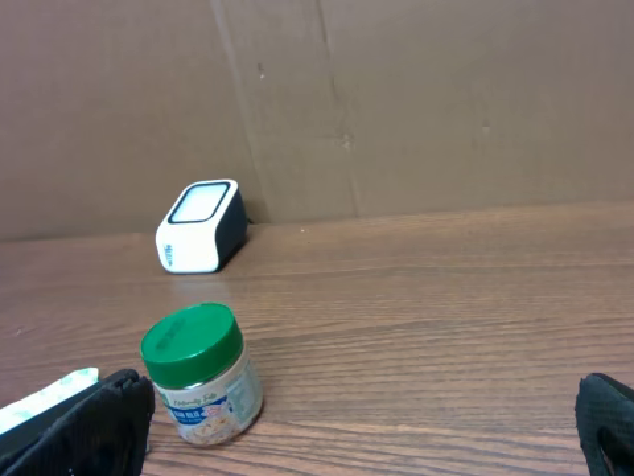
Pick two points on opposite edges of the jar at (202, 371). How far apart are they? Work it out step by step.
Real size: about 9.9 cm
Endpoints: (177, 312), (230, 436)
Apparent size = sqrt((230 - 177)^2 + (436 - 312)^2) = 135 px
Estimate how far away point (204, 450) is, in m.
0.31
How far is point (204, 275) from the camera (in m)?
0.56
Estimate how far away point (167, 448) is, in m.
0.32
